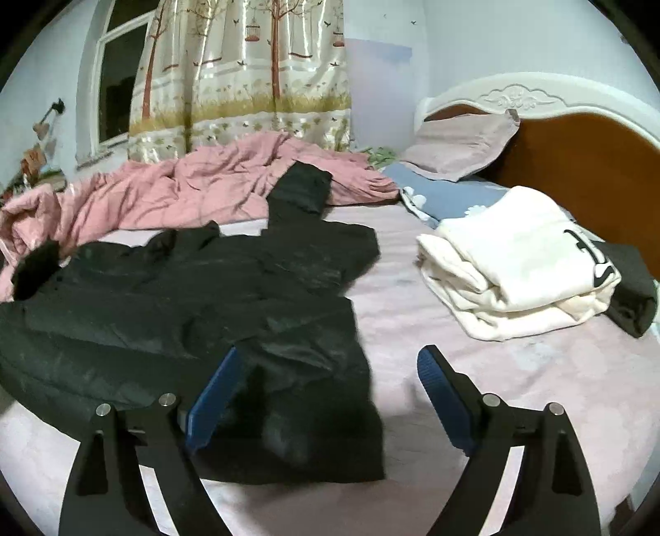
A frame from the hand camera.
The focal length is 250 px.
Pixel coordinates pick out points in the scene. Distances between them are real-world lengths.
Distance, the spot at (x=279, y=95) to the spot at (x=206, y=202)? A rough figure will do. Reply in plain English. Estimated: 87cm.
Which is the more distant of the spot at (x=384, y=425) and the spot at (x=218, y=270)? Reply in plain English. It would be the spot at (x=218, y=270).
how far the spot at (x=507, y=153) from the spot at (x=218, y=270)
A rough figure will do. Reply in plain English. Estimated: 93cm.
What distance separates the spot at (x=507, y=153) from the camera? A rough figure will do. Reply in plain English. It's 64cm away.
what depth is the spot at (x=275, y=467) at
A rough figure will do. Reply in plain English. Looks like 11cm.
